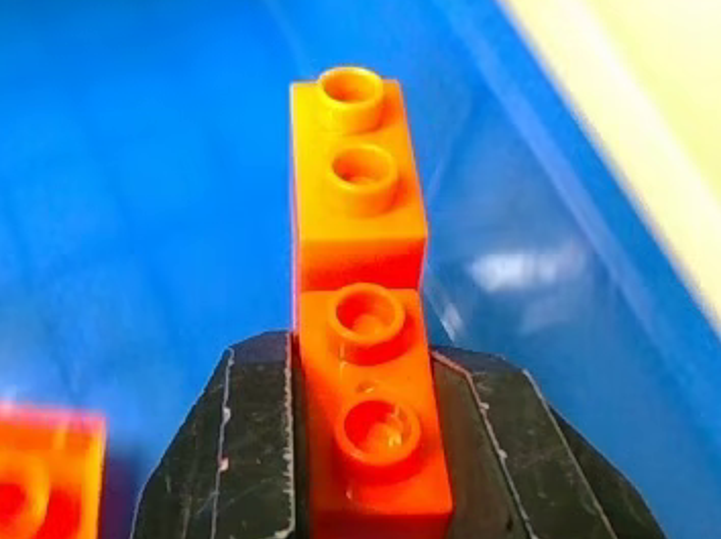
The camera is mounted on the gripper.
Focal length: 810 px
### Check whether the distance from the camera to the orange block at <361, 300> exceeds 26 centimetres.
Nope.

### which is nearer, the point at <145, 11> or the point at <198, 228>
Reply in plain English.
The point at <198, 228> is closest.

### how far is it the point at <53, 204> to the orange block at <361, 300>
[cm] Reply in plain English.
Looks like 11.1 centimetres.

